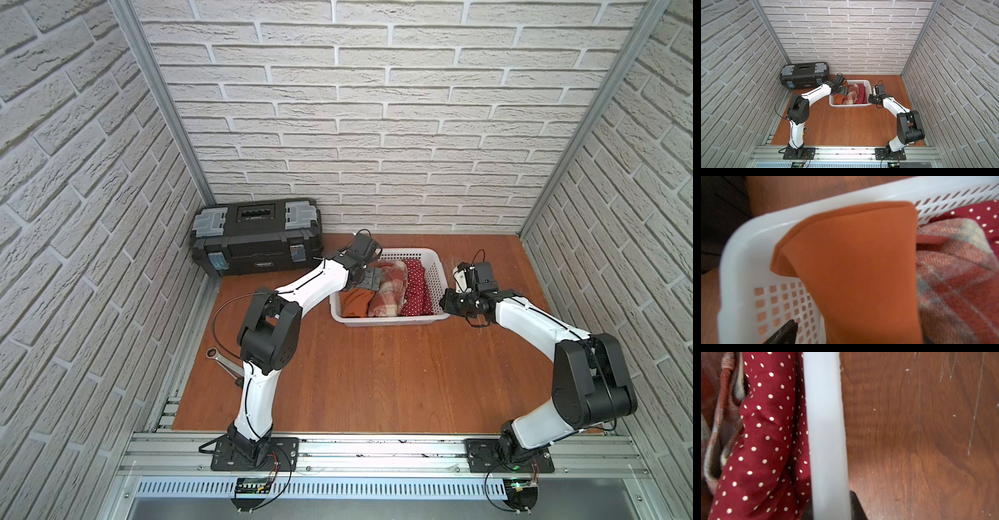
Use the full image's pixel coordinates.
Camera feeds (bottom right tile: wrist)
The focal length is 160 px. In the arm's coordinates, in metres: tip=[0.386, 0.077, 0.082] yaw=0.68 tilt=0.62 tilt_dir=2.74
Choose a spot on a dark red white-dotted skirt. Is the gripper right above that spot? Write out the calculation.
Dark red white-dotted skirt: at (762, 394)
Where the gripper would land: (861, 470)
Error right in the image ≈ -0.078 m
Error up in the image ≈ 0.069 m
Image right, in the arm's axes = (cos(yaw), sin(yaw)) = (cos(0.68), sin(0.68)) = (0.778, 0.629)
Image up, in the arm's axes = (-sin(yaw), cos(yaw)) = (-0.629, 0.778)
Move = error right × image right + error up × image up = -0.078 × (0.778, 0.629) + 0.069 × (-0.629, 0.778) = (-0.104, 0.005) m
Goal = tip + move = (0.386, 0.077) + (-0.104, 0.005) = (0.282, 0.082) m
Length of the move = √((-0.104)² + 0.005²) = 0.104 m
Lined up (within 0.02 m)? 0.104 ≥ 0.02, so no
